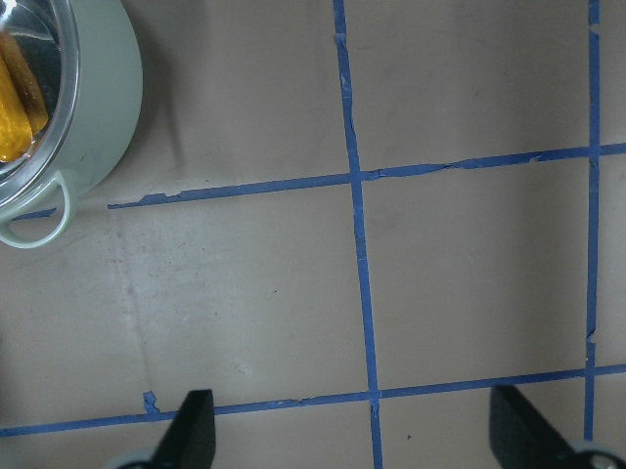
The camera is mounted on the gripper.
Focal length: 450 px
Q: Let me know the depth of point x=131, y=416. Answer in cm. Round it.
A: About 50 cm.
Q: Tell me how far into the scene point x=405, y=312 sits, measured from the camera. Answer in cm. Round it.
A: About 47 cm.
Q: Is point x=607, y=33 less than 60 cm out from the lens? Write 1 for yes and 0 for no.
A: 1
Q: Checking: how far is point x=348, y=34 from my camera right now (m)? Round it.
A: About 0.42 m.
